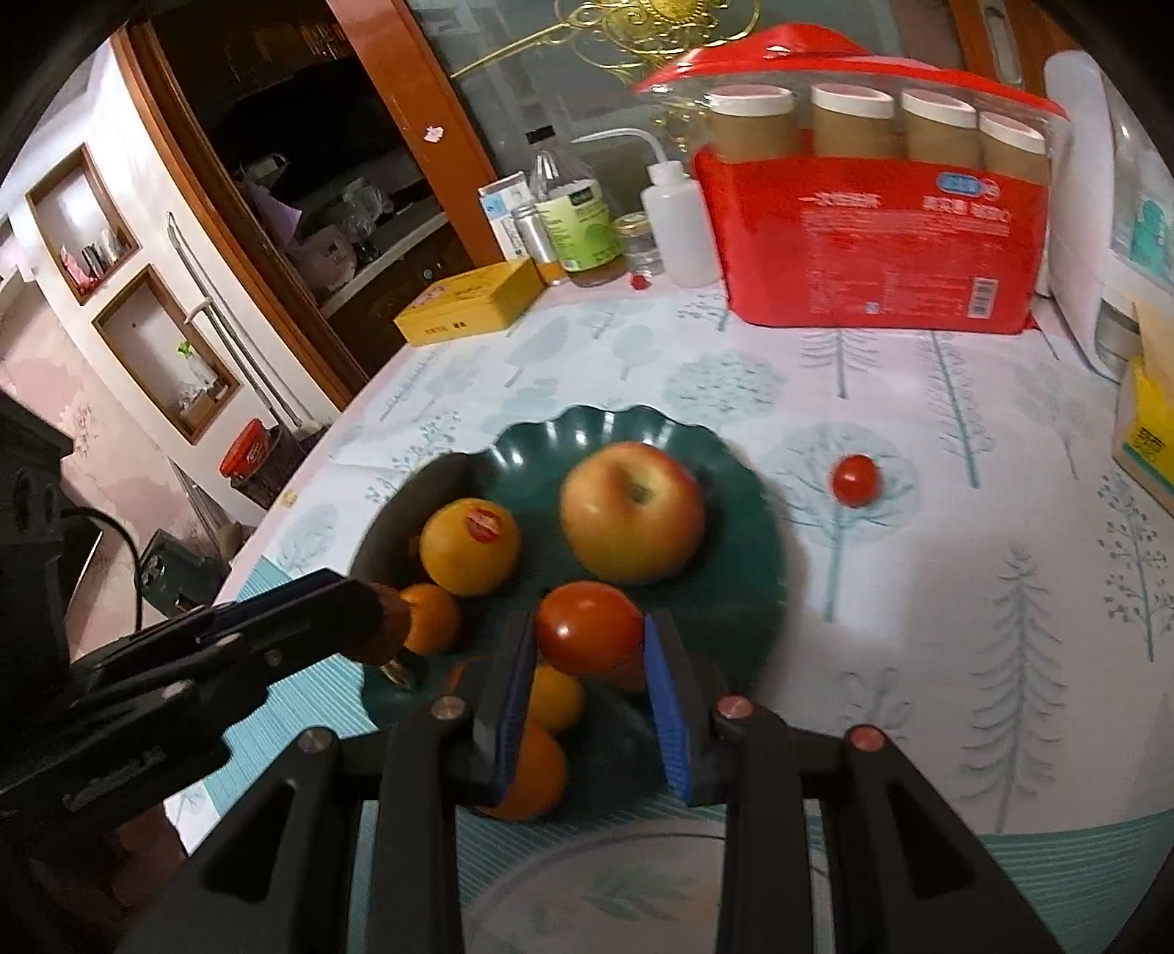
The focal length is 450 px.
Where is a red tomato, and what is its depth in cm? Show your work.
Pixel: (588, 628)
Opposite edges: (589, 581), (589, 676)
Size in pixels = 676 - 581 = 95 px
Physical size ≈ 2.6 cm
Depth = focal length * physical size / size in pixels = 450 * 2.6 / 95 = 12.3 cm
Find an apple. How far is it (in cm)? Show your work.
Pixel: (633, 511)
Opposite edges: (560, 513), (704, 513)
Size in pixels = 704 - 560 = 144 px
Physical size ≈ 6.4 cm
Depth = focal length * physical size / size in pixels = 450 * 6.4 / 144 = 20.0 cm
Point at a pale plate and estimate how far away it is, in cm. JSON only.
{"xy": [632, 881], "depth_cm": 13.9}
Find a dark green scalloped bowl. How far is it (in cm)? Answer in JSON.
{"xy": [742, 514], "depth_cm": 21.0}
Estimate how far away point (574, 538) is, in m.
0.196
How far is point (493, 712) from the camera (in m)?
0.078
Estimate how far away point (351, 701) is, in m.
0.240
